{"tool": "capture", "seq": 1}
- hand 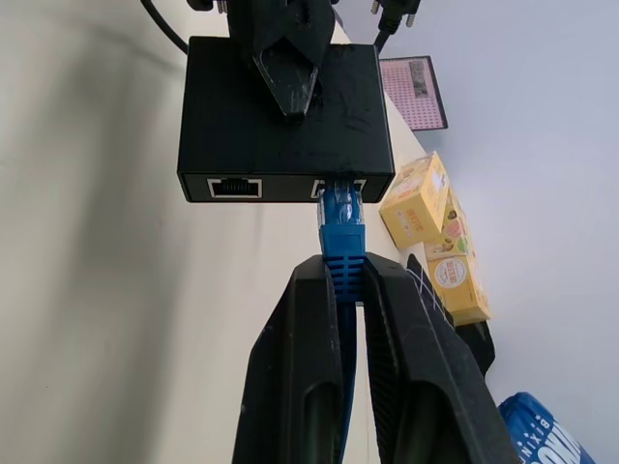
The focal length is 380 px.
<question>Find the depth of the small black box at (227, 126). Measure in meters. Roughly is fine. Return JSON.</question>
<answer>{"result_m": 0.10}</answer>
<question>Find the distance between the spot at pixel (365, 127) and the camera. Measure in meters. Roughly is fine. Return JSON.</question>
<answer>{"result_m": 0.11}</answer>
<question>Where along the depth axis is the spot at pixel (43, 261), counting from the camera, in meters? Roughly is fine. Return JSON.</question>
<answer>{"result_m": 0.15}</answer>
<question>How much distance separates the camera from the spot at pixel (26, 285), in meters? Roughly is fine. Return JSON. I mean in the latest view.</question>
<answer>{"result_m": 0.14}</answer>
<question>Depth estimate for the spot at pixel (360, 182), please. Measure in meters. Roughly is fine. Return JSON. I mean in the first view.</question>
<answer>{"result_m": 0.11}</answer>
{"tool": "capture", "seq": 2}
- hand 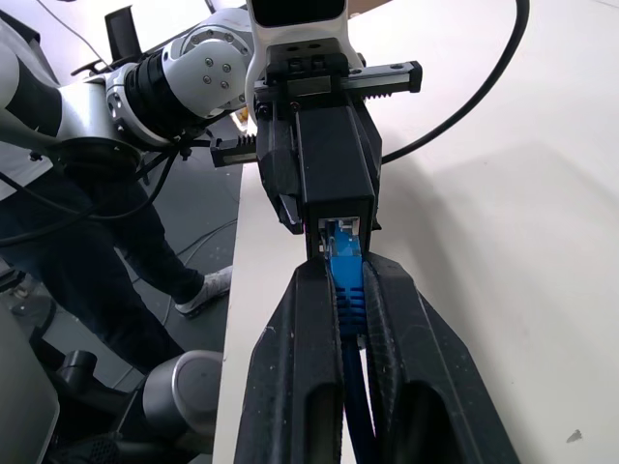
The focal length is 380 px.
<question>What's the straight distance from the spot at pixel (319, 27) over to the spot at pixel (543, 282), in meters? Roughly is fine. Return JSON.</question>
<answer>{"result_m": 0.17}</answer>
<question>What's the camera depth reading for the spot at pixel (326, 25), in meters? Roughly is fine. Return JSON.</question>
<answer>{"result_m": 0.17}</answer>
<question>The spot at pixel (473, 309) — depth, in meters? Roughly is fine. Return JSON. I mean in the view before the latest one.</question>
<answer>{"result_m": 0.51}</answer>
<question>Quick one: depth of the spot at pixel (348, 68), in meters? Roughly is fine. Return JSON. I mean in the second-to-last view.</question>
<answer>{"result_m": 0.11}</answer>
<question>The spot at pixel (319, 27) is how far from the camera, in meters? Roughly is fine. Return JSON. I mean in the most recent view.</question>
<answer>{"result_m": 0.17}</answer>
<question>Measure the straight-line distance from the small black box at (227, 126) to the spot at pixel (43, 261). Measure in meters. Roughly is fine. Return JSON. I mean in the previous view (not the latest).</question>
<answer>{"result_m": 0.11}</answer>
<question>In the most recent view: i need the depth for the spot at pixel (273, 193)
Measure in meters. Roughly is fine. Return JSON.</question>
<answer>{"result_m": 0.13}</answer>
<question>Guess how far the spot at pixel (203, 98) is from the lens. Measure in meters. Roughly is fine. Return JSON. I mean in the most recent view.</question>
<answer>{"result_m": 0.26}</answer>
